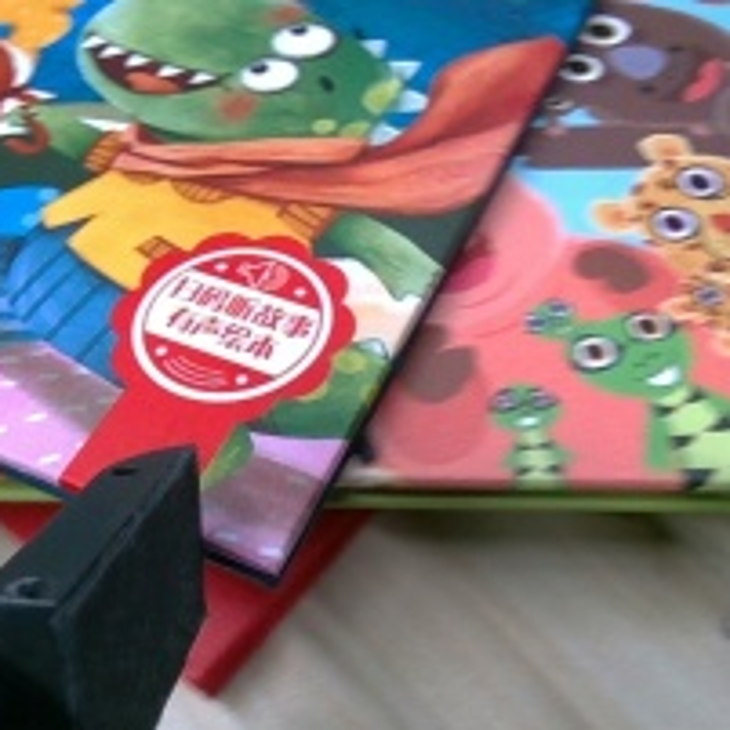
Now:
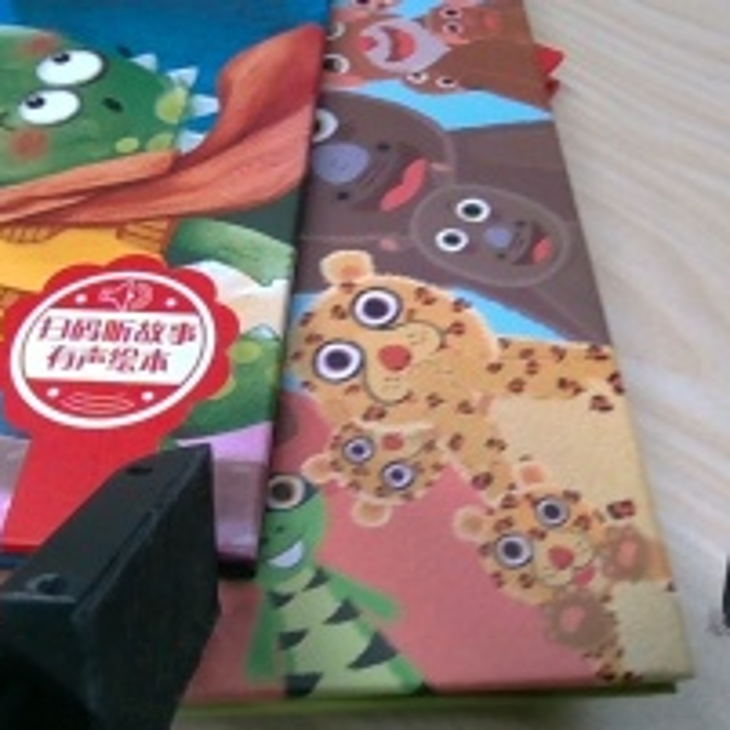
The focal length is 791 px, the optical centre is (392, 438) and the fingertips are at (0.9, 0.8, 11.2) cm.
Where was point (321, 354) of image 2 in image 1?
[656, 218]
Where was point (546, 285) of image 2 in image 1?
out of view
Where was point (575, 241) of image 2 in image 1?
out of view
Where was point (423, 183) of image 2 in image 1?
[720, 79]
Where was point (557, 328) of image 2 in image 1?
out of view
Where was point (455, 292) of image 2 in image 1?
out of view
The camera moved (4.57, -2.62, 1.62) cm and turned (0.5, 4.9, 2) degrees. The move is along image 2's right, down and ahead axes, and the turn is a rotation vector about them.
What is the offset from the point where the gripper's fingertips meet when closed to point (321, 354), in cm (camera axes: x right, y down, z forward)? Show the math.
In image 1: (656, 218)
Lens distortion: small
Without the rotation = (656, 218) rotated by (-0.5, -4.9, -2) degrees = (575, 223)
Disparity in x = 575 - 321 = 254 px
Pixels from centre = 575 - 392 = 183 px
Depth = (focal length × move right - pixels from centre × move ahead) / disparity = (791 × 4.57 - 183 × 1.62) / 254 = (3614.87 - 296.46) / 254 = 3318.41 / 254 = 13.1 cm
Right of the camera = (x - centre x) × depth / focal length = (321 - 392) × 13.1 / 791 = -1.2 cm
Down from the camera = (y - centre y) × depth / focal length = (354 - 438) × 13.1 / 791 = -1.4 cm
From the fingertips = (right, down, depth) - fingertips = (-1.2, -1.4, 13.1) - (0.9, 0.8, 11.2) = (-2.1, -2.2, 1.9) cm
Would closing now pinch that exact spot? no
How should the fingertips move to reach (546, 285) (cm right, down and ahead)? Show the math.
In image 1: out of view, so can't triangulate
Depth by eye ≈ 14.0 cm
Right of the camera = (x - centre x) × depth / focal length = (546 - 392) × 14.0 / 791 = 2.7 cm
Down from the camera = (y - centre y) × depth / focal length = (285 - 438) × 14.0 / 791 = -2.7 cm
From the fingertips = (right, down, depth) - fingertips = (2.7, -2.7, 14.0) - (0.9, 0.8, 11.2) = (1.8, -3.5, 2.8) cm
Would closing now pinch that exact spot? no
